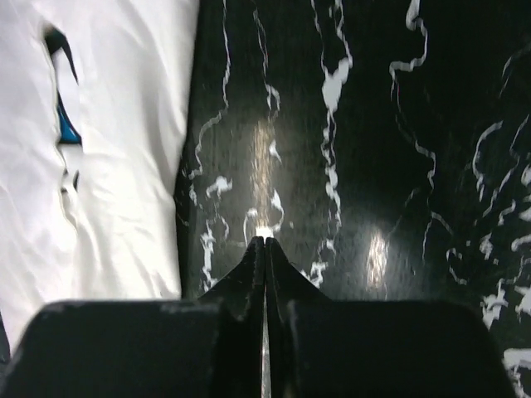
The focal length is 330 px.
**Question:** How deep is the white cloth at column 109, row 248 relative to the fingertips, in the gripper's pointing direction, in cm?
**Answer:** 6.1cm forward.

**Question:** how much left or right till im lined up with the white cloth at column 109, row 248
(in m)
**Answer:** 0.128m to the left to line up with the white cloth at column 109, row 248.

